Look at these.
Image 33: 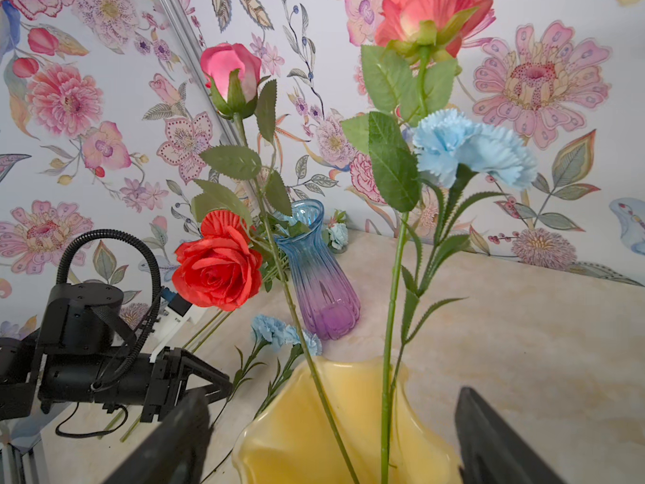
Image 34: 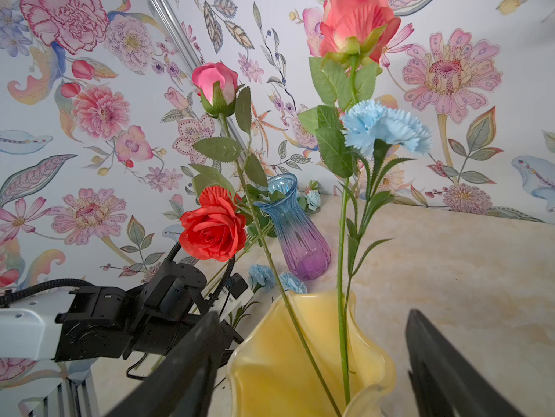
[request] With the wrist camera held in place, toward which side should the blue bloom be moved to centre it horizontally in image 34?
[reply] left
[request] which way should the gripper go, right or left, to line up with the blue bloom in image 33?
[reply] right
